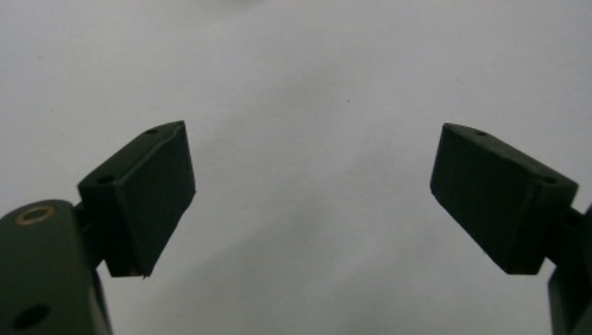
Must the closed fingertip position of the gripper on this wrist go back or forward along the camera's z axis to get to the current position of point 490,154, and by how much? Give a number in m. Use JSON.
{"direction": "back", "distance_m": 0.032}

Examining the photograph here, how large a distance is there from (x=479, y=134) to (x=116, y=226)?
0.325 ft

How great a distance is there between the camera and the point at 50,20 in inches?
8.52

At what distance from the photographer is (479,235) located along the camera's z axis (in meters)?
0.081

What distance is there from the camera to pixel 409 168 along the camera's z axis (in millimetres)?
154

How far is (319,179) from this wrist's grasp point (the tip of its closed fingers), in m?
0.048

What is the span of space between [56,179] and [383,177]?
0.175 metres

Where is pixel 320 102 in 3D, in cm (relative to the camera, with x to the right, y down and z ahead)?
(1.4, -3.7, 17.2)

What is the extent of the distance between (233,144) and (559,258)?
0.456 ft

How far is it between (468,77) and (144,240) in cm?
18.1

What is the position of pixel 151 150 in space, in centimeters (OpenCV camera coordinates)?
(-3.8, -0.5, 7.9)

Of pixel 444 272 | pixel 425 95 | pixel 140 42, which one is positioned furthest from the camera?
pixel 140 42

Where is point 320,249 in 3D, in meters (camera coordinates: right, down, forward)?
(0.011, 0.038, 0.141)

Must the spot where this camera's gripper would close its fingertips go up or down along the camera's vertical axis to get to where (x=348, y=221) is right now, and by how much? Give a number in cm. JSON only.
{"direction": "down", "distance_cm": 3.0}

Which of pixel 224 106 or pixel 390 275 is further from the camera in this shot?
pixel 224 106

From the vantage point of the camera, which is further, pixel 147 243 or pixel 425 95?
pixel 425 95

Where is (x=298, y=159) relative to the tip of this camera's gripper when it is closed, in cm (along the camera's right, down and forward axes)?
(-0.4, 0.0, 5.2)

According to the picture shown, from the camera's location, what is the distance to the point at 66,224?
64 mm

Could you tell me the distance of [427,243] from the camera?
0.139 metres

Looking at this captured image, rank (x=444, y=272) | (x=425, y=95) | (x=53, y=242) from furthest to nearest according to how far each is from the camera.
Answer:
(x=425, y=95)
(x=444, y=272)
(x=53, y=242)

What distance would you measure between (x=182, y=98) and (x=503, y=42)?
195mm

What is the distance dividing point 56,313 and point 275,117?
0.137 metres

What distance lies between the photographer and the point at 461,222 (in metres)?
0.087

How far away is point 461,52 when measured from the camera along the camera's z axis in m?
0.179

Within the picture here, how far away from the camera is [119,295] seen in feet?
0.453

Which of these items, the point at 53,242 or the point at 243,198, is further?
the point at 243,198

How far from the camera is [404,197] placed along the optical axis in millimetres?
148
